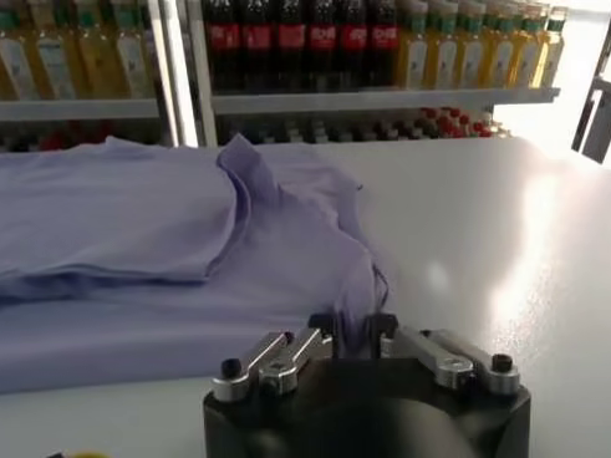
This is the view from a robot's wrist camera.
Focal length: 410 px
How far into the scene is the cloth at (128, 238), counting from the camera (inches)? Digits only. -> 11.7
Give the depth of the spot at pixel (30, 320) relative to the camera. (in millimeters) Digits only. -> 237
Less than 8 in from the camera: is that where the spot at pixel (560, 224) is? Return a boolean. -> False
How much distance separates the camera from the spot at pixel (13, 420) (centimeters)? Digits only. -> 18.5
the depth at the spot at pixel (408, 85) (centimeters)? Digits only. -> 98.0
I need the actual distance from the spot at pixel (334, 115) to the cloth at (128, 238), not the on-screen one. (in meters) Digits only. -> 0.999
